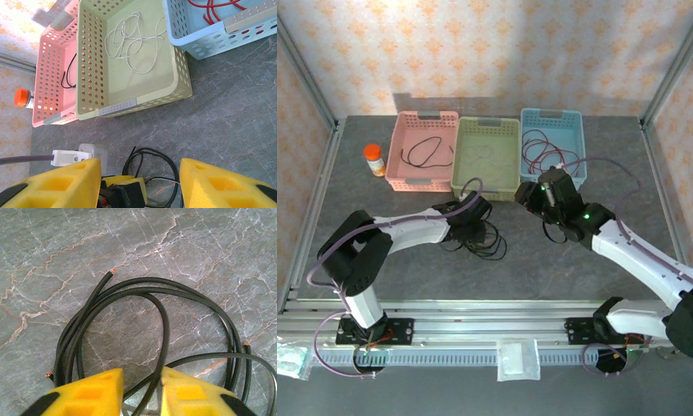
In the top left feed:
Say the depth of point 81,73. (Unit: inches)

Approximately 13.7 inches

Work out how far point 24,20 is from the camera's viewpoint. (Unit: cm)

Approximately 54.9 centimetres

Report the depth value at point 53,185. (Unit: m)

Approximately 0.071 metres

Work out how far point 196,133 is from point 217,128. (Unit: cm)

Approximately 3.2 centimetres

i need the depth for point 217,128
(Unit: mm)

Approximately 244 millimetres

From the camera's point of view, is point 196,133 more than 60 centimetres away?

No

